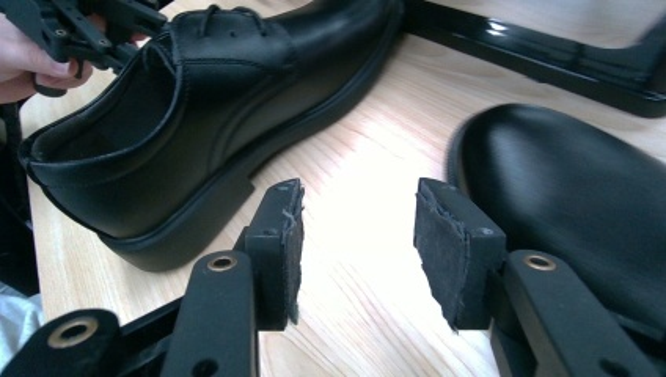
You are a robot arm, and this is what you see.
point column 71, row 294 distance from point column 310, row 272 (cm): 18.2
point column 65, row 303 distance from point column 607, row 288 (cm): 30.7
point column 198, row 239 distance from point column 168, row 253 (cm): 1.9
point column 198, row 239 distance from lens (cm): 22.1
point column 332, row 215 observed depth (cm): 21.3
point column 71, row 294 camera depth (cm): 24.3
